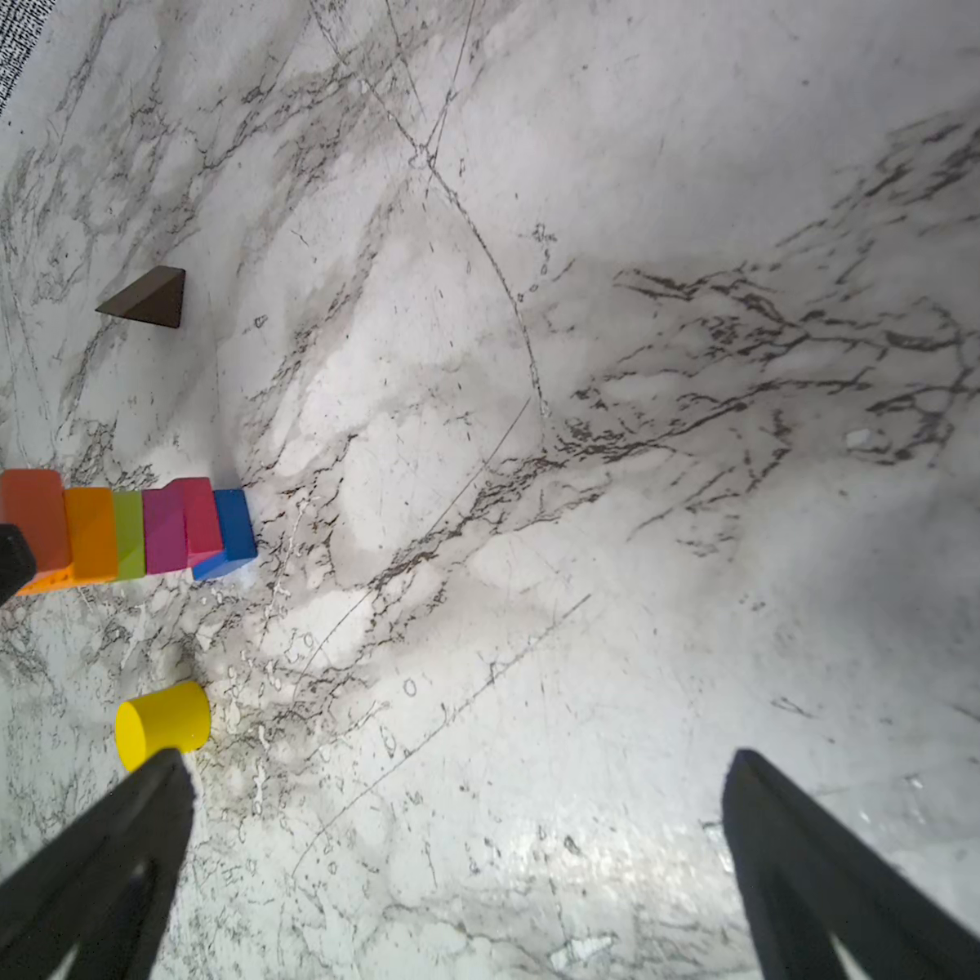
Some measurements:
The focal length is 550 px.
Is the tool tip closer to the yellow cylinder or the tower?
the tower

